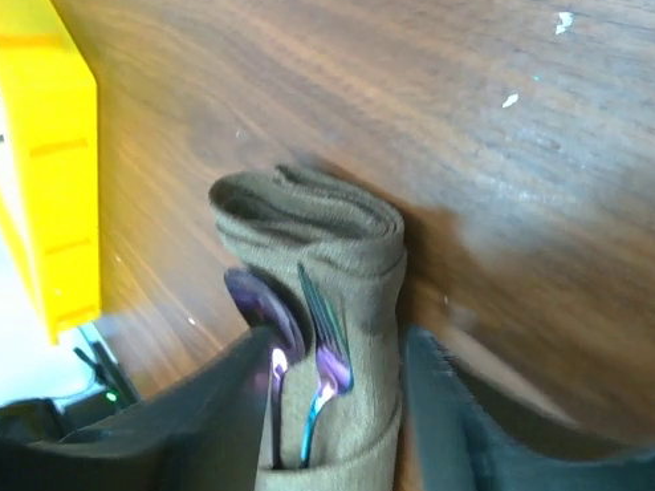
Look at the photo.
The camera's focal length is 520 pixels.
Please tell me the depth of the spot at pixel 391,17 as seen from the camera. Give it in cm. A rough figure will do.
14 cm

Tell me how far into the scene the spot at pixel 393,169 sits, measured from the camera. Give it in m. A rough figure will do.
0.16 m

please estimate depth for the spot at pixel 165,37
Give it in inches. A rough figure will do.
10 in

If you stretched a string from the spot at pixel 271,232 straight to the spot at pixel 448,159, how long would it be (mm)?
65 mm

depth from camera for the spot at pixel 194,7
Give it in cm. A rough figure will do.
23 cm

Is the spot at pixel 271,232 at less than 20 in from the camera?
yes

